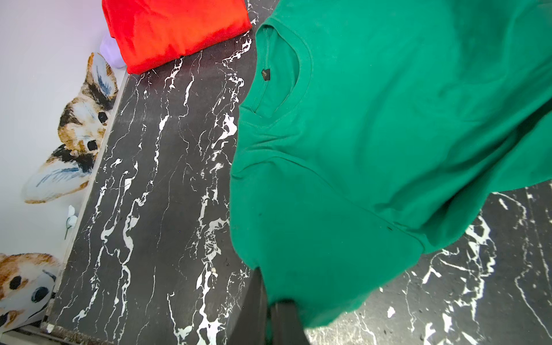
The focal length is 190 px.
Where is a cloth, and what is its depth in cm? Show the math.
Position in the image: (159, 30)
Edge pixels: (112, 36), (234, 36)
Apparent span = 234 − 112 = 122 px
Actual span ≈ 21.0 cm
Depth = focal length × actual span / apparent span = 190 × 21.0 / 122 = 32.7 cm
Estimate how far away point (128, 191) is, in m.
0.309
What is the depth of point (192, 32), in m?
0.331
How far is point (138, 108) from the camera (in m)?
0.355
